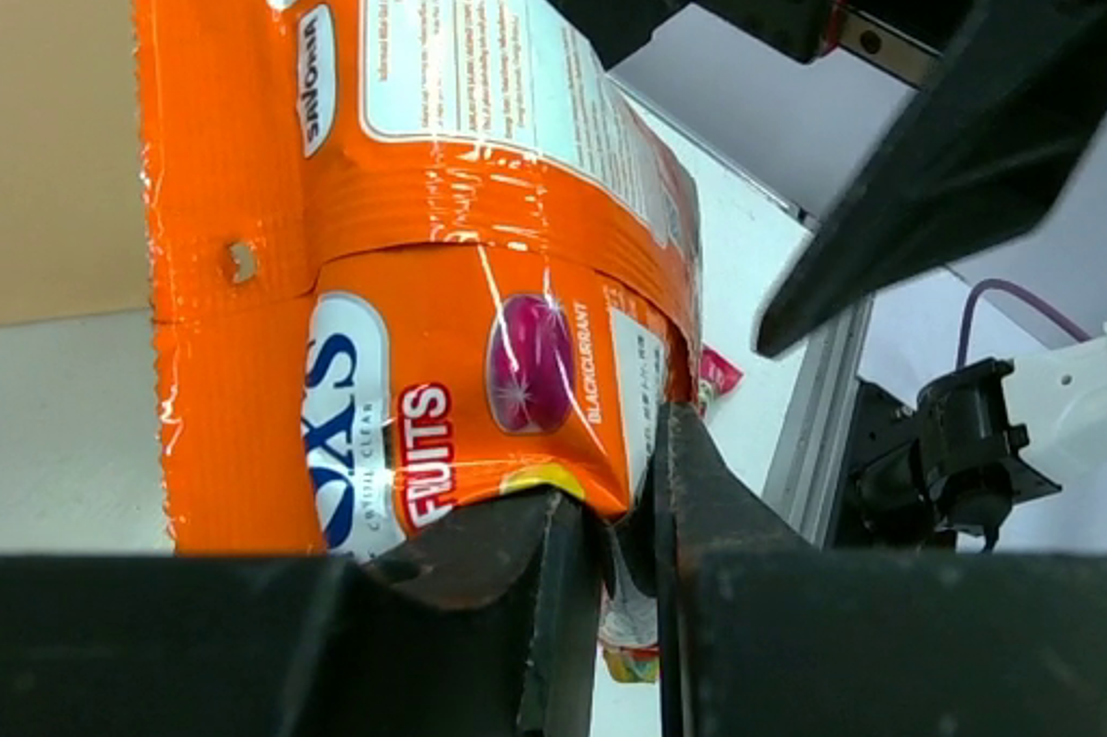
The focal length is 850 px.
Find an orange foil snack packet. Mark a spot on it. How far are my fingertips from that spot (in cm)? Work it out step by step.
Where the fingertips would meet: pixel (634, 419), depth ≈ 14.9 cm
Orange foil snack packet: pixel (424, 234), depth ≈ 10.1 cm
Forward = object depth − fingertip depth = 10.1 − 14.9 = -4.8 cm
Right of the fingertips ≈ -2.3 cm
Down from the fingertips ≈ -2.7 cm
Distance = √(forward² + right² + down²) = √((-4.8)² + (-2.3)² + (-2.7)²) = 6.0 cm
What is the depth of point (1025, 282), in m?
0.77
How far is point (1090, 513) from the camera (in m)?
0.74
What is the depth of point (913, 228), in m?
0.17
